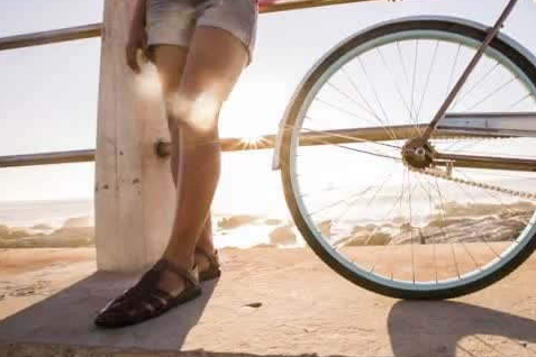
The front-to-back separation from the point at (207, 103) back to the point at (135, 230) is 25 cm.
The distance from the brown leather sandal at pixel (148, 298) to the point at (135, 230) is 41 cm.
The distance between the lens and the brown leather sandal at pixel (148, 298) is 97 cm.
The Euclidean distance from the point at (457, 165) to the point at (207, 103) measures 59 cm.
